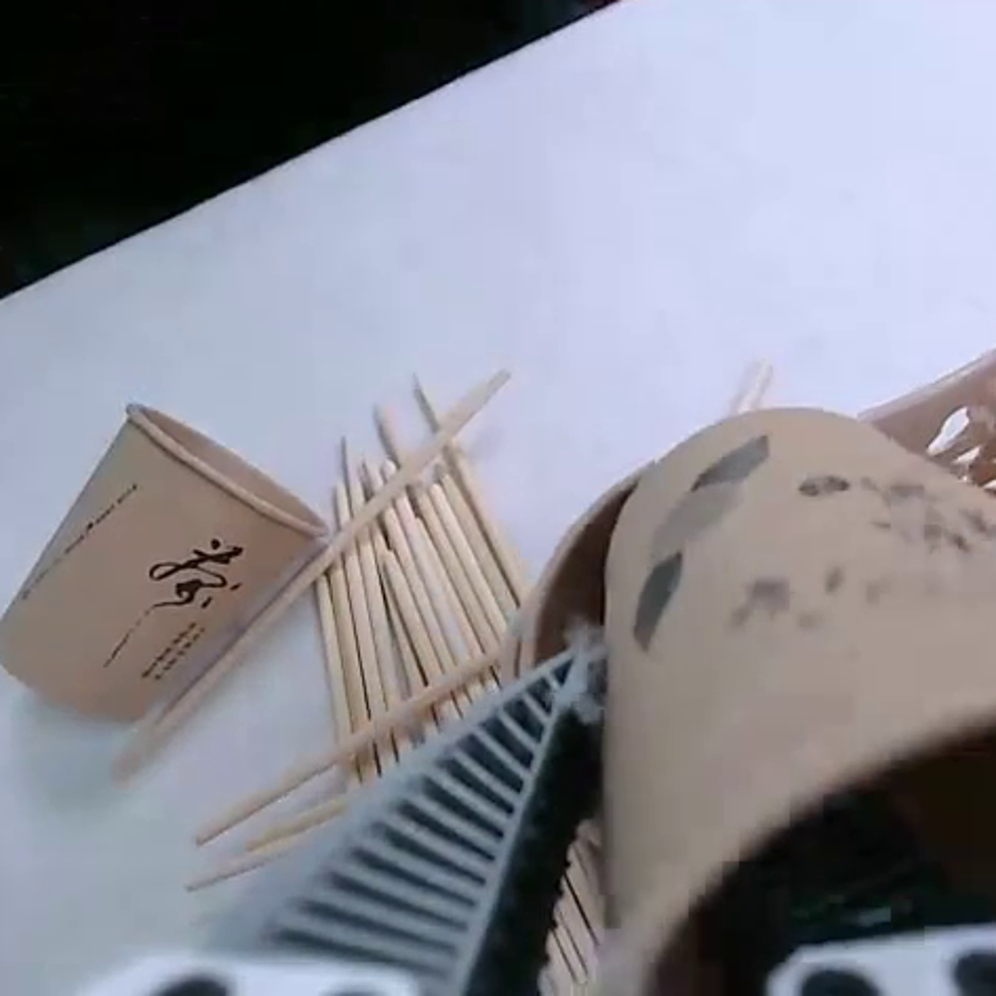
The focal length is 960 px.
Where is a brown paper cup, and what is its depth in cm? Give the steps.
Pixel: (175, 542)
Endpoints: (80, 710), (235, 457)
Apparent size = sqrt((235 - 80)^2 + (710 - 457)^2) = 297 px
Real size ≈ 8.9 cm
Distance = focal length * real size / apparent size = 960 * 8.9 / 297 = 28.8 cm
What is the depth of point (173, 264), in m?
0.351
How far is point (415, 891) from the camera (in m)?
0.090
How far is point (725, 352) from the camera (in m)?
0.336
